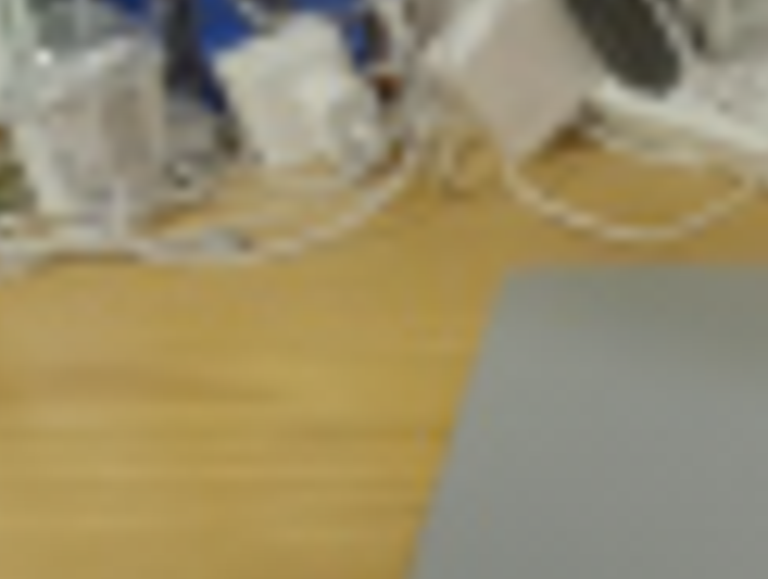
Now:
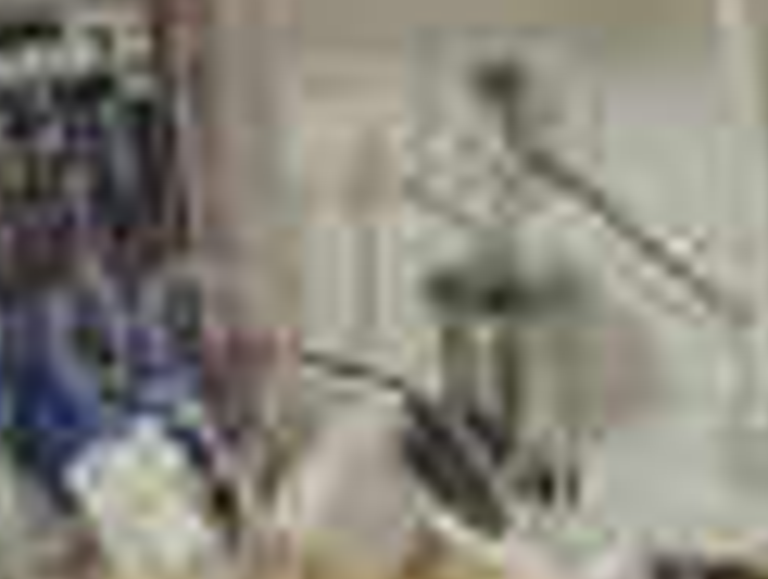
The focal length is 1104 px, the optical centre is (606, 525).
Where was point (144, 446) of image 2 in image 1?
[297, 35]
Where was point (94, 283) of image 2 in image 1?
out of view
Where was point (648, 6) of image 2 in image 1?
out of view
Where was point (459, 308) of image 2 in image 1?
out of view
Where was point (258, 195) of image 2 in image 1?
out of view
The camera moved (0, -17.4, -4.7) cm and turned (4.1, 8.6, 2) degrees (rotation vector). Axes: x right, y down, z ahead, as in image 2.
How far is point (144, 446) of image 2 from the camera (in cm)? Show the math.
In image 1: (297, 35)
Lens distortion: too large to triangulate
Estimated depth ~ 56.2 cm
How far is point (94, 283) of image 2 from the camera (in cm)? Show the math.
In image 1: out of view, so can't triangulate
Estimated depth ~ 52.9 cm
